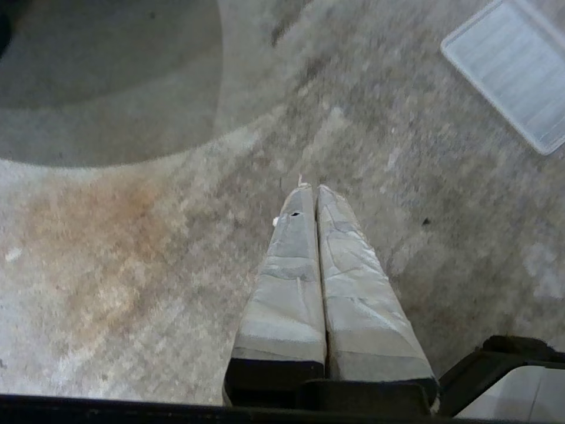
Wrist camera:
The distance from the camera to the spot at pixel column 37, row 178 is 637 millimeters.
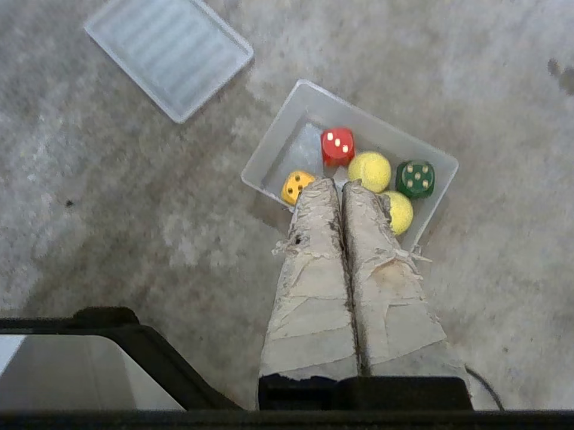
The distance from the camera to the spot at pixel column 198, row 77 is 669 millimeters.
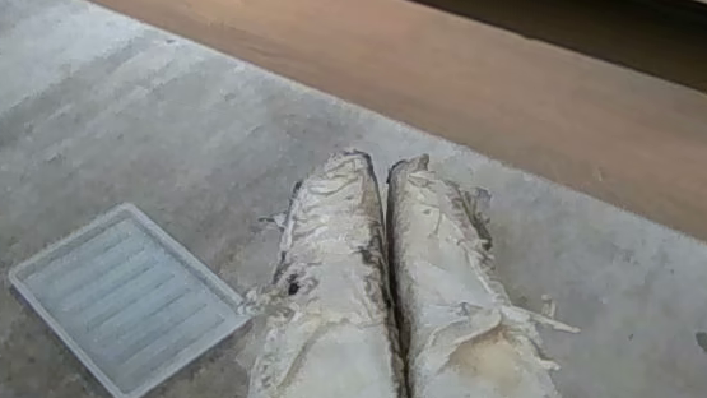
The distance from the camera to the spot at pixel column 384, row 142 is 1157 millimeters.
